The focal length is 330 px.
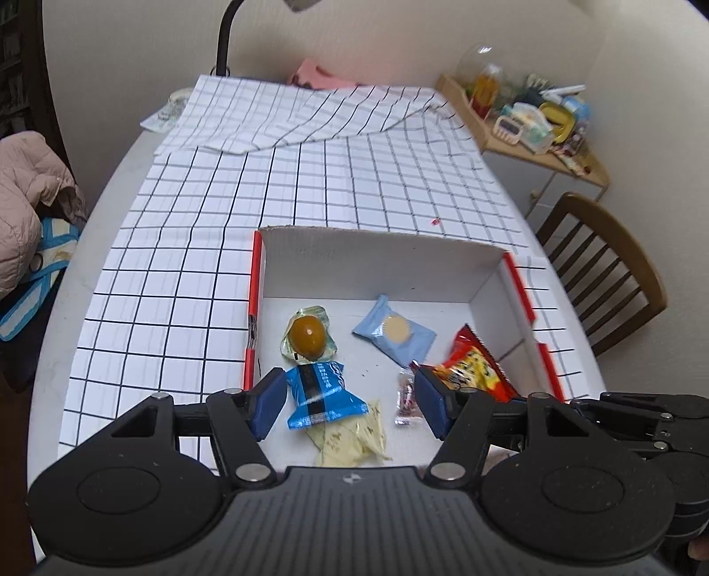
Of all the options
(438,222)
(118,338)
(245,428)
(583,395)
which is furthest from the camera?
(438,222)

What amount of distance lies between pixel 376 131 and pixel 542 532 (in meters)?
0.756

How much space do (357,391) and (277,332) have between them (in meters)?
0.107

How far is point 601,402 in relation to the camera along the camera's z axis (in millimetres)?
152

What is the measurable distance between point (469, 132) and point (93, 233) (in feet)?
2.697

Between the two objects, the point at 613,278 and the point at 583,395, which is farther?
the point at 613,278

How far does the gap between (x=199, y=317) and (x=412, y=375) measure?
248 millimetres

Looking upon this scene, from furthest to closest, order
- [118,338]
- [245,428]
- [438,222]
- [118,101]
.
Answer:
1. [118,101]
2. [438,222]
3. [118,338]
4. [245,428]

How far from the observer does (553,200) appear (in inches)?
34.97

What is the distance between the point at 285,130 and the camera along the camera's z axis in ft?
1.924

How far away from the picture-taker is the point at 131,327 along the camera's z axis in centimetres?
31.8

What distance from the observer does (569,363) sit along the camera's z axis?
413mm

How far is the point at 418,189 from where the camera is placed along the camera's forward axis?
57.2 centimetres

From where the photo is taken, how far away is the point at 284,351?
339mm

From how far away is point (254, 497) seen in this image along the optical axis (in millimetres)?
51

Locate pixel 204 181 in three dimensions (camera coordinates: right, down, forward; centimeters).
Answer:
(-23.8, -18.4, 47.9)

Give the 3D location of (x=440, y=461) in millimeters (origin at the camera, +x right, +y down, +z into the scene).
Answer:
(19, 36, 64)

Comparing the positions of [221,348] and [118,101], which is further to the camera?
[118,101]

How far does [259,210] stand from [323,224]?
3.84 inches

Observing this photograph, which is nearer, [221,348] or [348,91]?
[221,348]

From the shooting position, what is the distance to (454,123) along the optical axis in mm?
726

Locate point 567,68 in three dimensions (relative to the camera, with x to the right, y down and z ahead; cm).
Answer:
(77.5, -81.4, 78.5)

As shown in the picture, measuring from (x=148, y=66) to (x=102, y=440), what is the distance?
1038 mm
